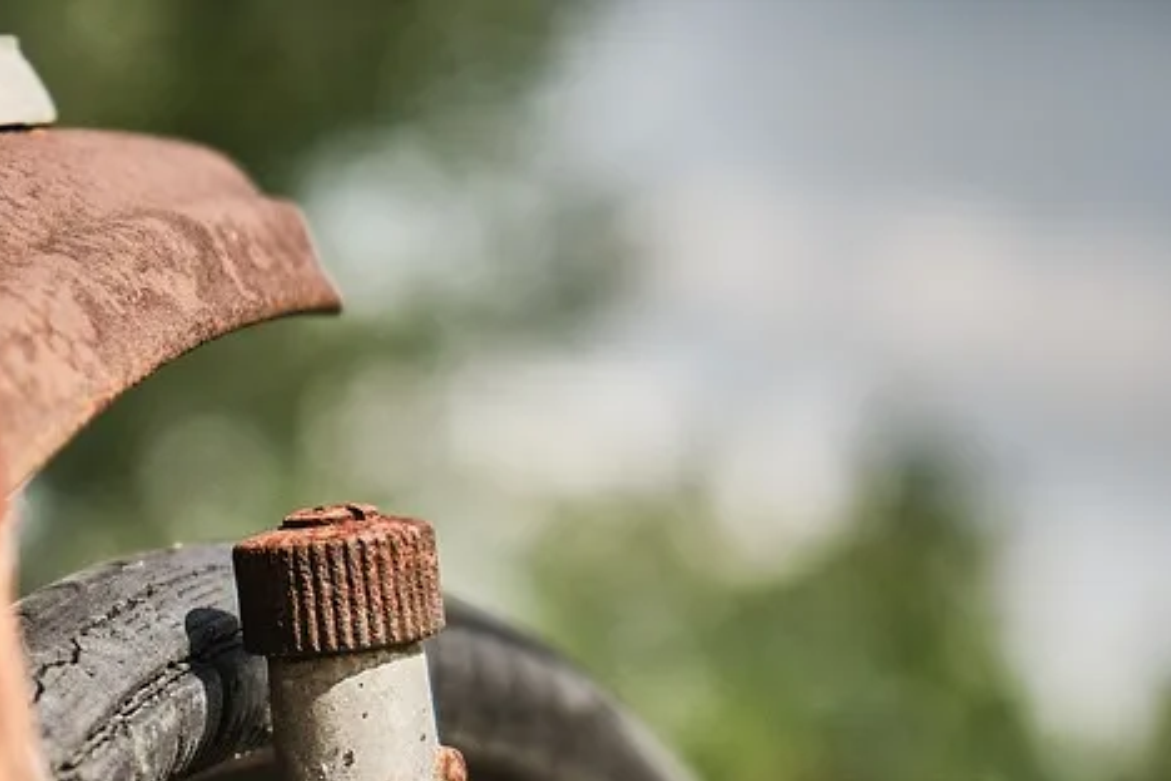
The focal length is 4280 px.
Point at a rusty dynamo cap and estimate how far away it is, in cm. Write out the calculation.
Location: (339, 584)
Edge pixels: (238, 592), (441, 574)
Apparent span = √((441 - 238)² + (592 - 574)²) = 204 px
True span ≈ 2.4 cm
Depth = focal length · true span / apparent span = 4280 · 2.4 / 204 = 50.4 cm
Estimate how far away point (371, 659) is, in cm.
51.1
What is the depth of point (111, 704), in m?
0.521
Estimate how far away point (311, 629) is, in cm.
50.9
